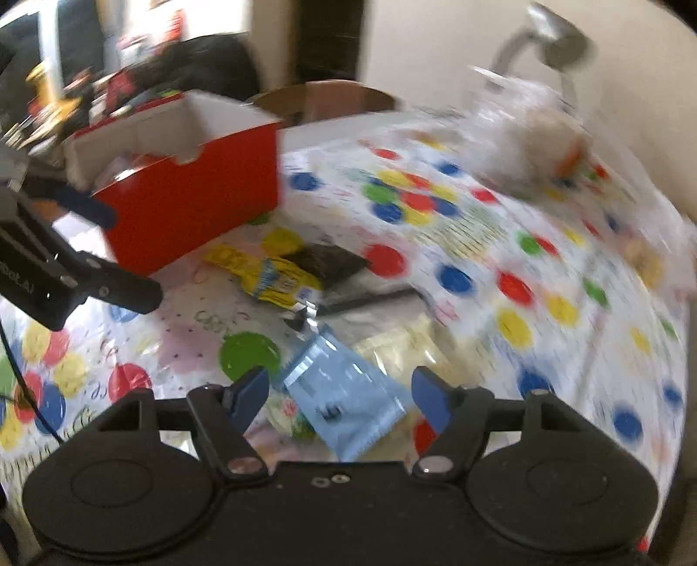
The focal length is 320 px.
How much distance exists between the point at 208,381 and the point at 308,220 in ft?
0.682

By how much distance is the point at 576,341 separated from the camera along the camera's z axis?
0.271 m

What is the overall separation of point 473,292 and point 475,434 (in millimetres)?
258

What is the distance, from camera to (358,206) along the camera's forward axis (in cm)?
38.2

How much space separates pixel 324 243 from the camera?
332 millimetres

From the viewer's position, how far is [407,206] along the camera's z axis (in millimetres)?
393

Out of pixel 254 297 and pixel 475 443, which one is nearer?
pixel 475 443

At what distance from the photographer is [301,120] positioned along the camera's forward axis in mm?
792

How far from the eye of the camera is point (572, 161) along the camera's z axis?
45.7 centimetres

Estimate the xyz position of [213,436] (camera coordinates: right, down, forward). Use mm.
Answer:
(-30, 32, 65)

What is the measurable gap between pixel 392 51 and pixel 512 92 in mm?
772

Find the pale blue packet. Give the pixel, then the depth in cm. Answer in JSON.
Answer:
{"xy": [344, 403], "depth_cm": 18.8}

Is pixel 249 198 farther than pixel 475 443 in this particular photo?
Yes

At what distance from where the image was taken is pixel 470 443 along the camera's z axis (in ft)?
0.209

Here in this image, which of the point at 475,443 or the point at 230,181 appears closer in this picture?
the point at 475,443

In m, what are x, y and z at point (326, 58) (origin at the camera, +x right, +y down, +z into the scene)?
(-0.169, -2.441, 2.670)

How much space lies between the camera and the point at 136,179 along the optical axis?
0.217 metres

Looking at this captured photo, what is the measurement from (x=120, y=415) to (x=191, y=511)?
0.047 meters
